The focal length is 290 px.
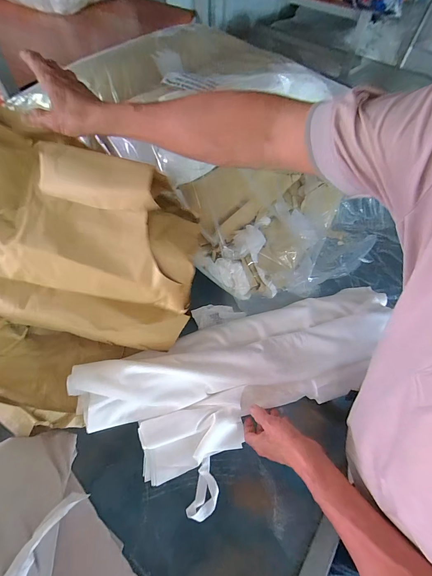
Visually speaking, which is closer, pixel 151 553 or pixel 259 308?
pixel 151 553

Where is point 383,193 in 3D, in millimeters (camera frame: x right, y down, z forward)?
(165, -93, 283)

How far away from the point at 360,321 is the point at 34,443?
647 millimetres

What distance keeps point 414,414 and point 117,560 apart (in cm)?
44.7

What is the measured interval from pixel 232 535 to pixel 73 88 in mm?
700

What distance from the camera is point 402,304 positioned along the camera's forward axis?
0.30 metres

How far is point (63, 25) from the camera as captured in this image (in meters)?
1.20

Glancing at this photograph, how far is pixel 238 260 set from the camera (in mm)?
573

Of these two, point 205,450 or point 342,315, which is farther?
point 342,315

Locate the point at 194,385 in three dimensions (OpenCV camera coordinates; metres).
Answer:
(-0.039, 0.178, 0.525)

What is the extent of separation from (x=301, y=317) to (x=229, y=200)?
0.29 m

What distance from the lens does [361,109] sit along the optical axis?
0.25m

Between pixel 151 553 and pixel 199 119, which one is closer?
pixel 199 119

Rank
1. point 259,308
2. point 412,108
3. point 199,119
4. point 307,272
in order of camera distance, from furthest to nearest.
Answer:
point 259,308 > point 307,272 > point 199,119 > point 412,108

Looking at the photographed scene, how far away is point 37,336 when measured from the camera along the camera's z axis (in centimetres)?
58.8

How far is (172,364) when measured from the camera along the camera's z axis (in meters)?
0.53

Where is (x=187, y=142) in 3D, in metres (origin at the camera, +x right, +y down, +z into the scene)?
(-0.035, -0.180, 0.355)

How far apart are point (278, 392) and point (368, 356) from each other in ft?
0.64

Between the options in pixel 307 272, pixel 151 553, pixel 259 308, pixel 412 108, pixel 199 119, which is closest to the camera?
pixel 412 108

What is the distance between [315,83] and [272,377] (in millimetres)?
681

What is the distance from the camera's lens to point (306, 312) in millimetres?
625

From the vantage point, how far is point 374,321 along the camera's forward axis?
0.60 m

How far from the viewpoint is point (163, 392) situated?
0.52 meters
